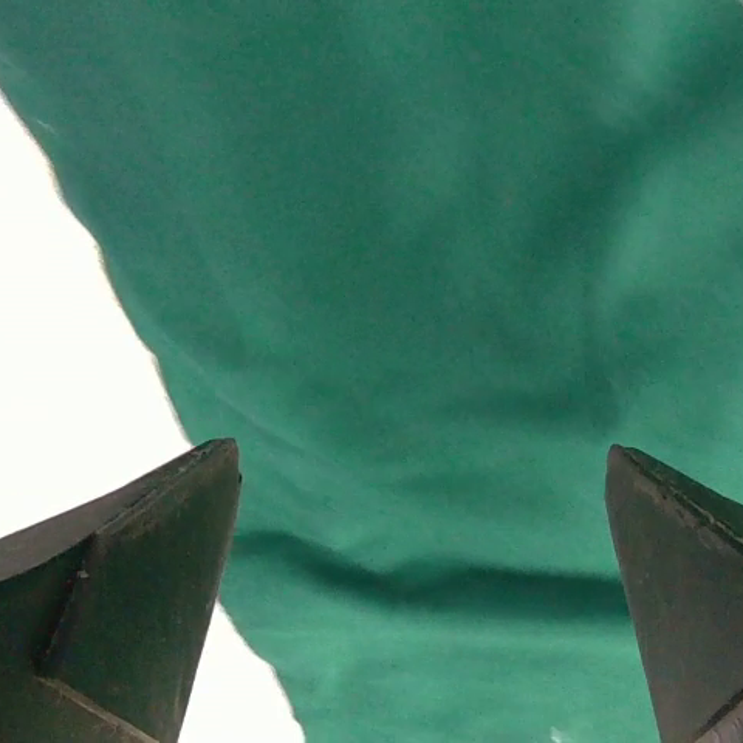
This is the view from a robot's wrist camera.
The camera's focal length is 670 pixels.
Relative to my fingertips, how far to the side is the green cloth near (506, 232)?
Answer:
That's 18 millimetres to the right.
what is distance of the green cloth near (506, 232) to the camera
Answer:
138 millimetres or so.
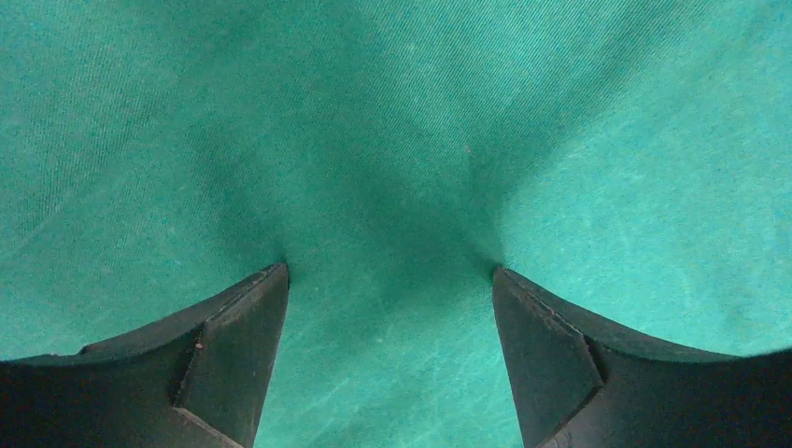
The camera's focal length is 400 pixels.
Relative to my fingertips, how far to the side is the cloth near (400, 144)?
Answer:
That's 4 millimetres to the right.
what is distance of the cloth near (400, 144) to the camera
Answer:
126 millimetres or so.
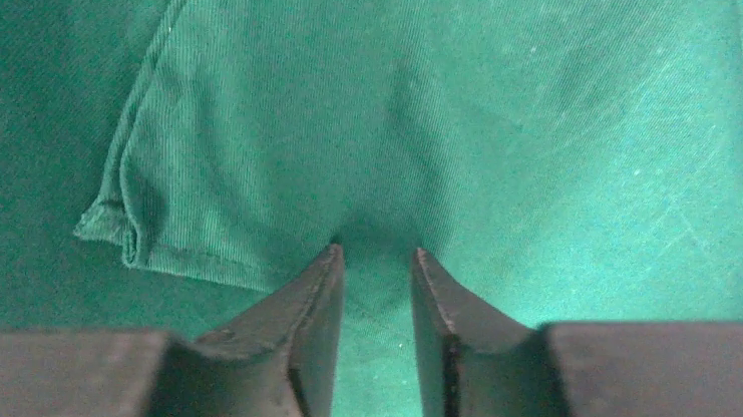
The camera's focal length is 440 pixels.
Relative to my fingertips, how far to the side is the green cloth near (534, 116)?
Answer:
That's 53 millimetres to the right.
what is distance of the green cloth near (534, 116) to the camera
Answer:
143 millimetres or so.
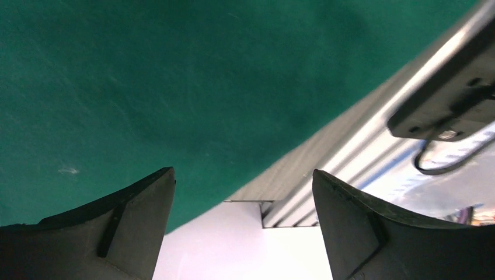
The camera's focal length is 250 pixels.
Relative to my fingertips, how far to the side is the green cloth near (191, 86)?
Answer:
That's 23 millimetres to the left.
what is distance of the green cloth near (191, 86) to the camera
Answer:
118 millimetres or so.
